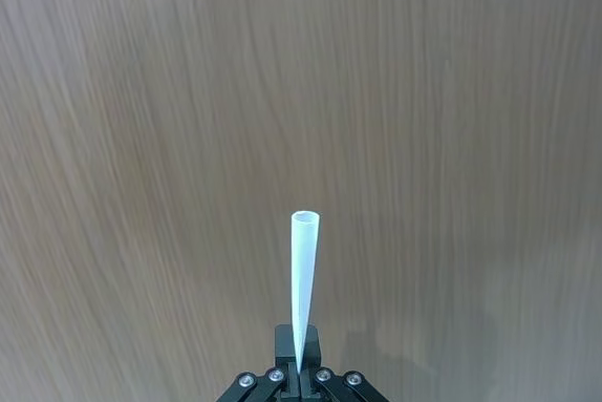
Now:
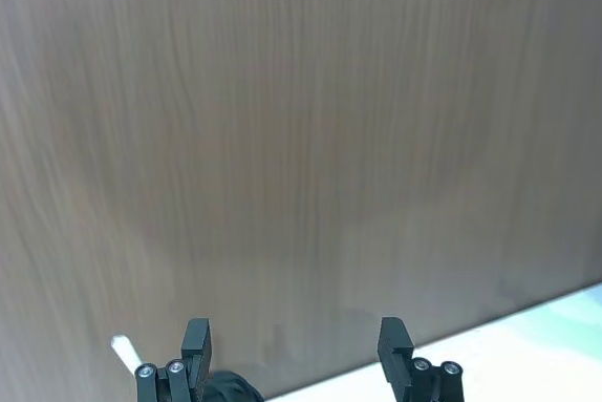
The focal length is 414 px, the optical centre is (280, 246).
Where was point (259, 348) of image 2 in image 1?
out of view
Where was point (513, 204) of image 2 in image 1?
out of view
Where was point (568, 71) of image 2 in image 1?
out of view
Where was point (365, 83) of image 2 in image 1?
[493, 54]
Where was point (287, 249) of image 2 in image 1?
[387, 283]
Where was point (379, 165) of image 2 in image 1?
[511, 166]
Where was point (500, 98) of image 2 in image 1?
out of view
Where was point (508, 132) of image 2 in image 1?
out of view
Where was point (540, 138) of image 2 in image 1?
out of view
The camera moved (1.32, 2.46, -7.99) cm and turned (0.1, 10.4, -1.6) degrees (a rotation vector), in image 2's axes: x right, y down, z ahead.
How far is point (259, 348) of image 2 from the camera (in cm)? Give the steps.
Match in image 1: out of view, so can't triangulate
Estimated depth: about 40.2 cm
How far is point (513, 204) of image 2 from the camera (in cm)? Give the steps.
Match in image 1: out of view, so can't triangulate
Estimated depth: about 46.1 cm
